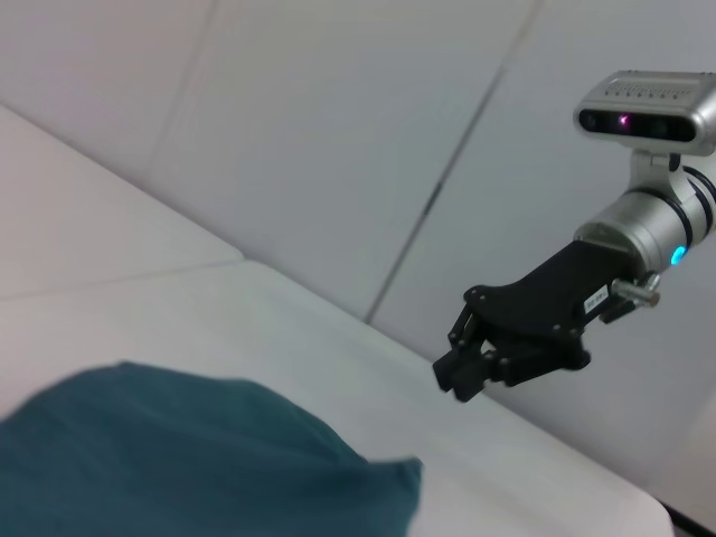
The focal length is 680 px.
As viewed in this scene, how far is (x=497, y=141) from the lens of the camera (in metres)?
0.783

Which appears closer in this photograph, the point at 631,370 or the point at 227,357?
the point at 227,357

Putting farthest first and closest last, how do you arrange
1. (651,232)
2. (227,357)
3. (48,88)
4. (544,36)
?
(48,88)
(544,36)
(227,357)
(651,232)

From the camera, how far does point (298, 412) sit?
53.0 centimetres

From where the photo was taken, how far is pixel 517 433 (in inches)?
29.85

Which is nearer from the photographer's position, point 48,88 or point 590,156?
point 590,156

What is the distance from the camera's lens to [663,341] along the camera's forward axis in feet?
2.473

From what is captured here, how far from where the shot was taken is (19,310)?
51.4cm

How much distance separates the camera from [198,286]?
72.1 cm

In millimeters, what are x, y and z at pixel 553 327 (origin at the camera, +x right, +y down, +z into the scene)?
(123, 34, 415)

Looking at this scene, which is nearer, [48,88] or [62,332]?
[62,332]

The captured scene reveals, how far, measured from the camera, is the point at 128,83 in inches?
36.99

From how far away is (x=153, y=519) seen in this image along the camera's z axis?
14.79 inches

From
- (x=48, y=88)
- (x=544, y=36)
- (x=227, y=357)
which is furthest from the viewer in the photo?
(x=48, y=88)

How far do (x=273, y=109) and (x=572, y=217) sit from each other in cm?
39.1

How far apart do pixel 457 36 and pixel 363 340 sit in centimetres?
36.6

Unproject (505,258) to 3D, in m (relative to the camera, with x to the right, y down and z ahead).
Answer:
(0.181, -0.015, 0.799)

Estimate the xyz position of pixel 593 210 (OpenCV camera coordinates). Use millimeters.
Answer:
(268, -67, 757)

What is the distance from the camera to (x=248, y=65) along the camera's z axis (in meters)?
0.873

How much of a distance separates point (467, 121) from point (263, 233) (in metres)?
0.302

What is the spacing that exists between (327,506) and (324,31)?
583 millimetres

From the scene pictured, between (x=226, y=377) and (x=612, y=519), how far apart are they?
397 millimetres

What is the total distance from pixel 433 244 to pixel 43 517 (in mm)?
568
